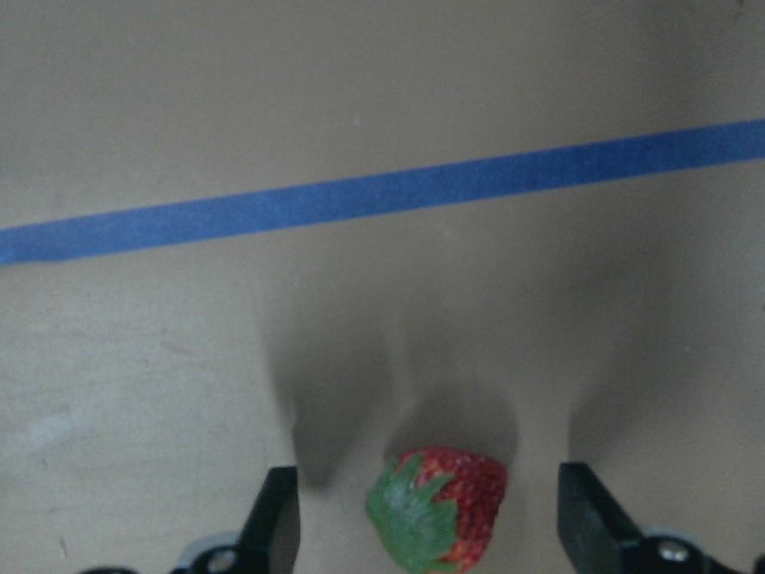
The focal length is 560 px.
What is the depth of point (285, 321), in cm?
14.7
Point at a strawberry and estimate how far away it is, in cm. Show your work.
Location: (434, 501)
Edges: (371, 490), (491, 528)
Size in pixels = √((491 - 371)² + (528 - 490)²) = 126 px
Actual size ≈ 3.2 cm
Depth = focal length × actual size / size in pixels = 560 × 3.2 / 126 = 14.2 cm
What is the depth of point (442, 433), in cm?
15.8
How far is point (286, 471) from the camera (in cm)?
14.8
